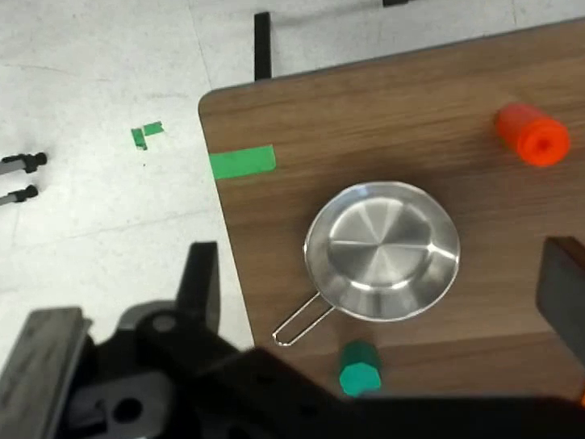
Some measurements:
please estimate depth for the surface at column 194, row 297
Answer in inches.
5.0

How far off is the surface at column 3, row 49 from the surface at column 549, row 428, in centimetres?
137.8

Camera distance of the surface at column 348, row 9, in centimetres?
114.5

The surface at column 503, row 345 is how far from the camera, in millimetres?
589

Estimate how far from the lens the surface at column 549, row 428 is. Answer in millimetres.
91

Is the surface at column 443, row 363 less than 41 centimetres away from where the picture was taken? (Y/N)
N

